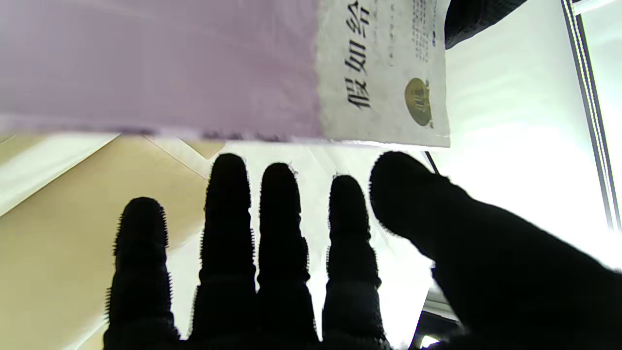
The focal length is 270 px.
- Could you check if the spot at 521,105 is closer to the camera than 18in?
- no
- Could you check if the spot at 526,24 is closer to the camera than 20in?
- no
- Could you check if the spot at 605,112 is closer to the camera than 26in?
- no
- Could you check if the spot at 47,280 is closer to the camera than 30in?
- yes
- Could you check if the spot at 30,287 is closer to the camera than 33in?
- yes
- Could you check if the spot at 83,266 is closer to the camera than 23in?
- yes
